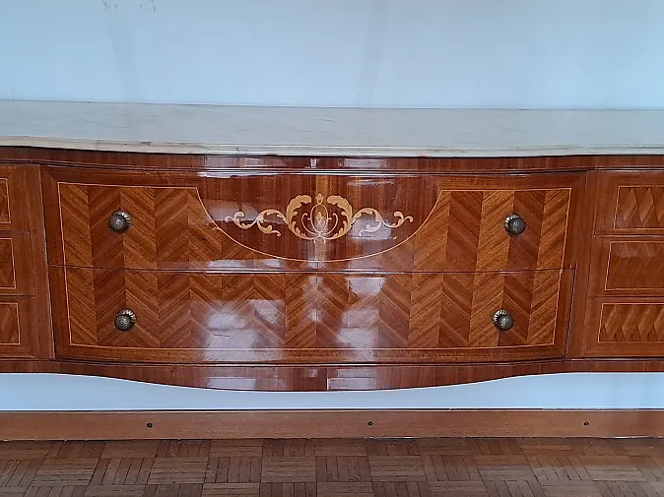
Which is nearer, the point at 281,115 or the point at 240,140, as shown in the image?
the point at 240,140

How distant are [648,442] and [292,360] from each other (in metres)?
1.27

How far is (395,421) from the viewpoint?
2564mm

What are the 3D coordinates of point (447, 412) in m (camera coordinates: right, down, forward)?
(0.33, 0.48, 2.57)

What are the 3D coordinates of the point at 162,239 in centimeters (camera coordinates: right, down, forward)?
(-35, -2, 184)

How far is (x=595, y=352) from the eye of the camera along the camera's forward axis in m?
1.98

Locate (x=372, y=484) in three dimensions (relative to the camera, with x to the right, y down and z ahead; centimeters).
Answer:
(11, 62, 233)

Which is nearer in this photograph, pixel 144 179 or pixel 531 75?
pixel 144 179

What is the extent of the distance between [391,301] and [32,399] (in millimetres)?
1180

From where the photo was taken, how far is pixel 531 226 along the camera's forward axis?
188 cm

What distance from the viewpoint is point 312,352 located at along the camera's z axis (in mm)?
1922

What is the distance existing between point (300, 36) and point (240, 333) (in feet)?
2.79

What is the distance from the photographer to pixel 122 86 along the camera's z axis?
2340 mm

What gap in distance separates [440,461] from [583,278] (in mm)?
790

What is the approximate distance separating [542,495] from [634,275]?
0.70m

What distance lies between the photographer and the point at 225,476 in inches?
92.5

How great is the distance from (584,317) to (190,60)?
1168 mm

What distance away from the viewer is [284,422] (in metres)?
2.55

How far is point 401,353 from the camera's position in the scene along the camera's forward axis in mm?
1935

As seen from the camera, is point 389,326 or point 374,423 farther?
point 374,423

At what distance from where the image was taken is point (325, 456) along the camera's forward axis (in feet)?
8.11
